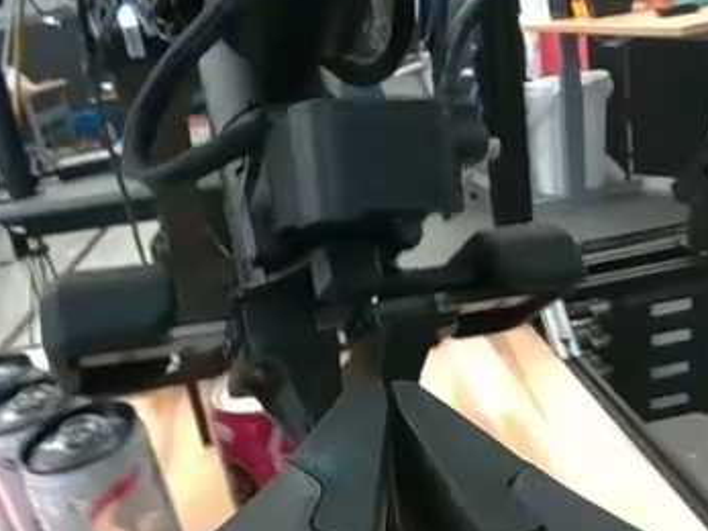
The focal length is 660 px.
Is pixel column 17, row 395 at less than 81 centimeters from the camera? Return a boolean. True
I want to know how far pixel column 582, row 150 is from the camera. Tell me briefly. Looks like 346.1 centimeters.
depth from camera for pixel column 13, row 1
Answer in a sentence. The depth is 109.6 centimeters.
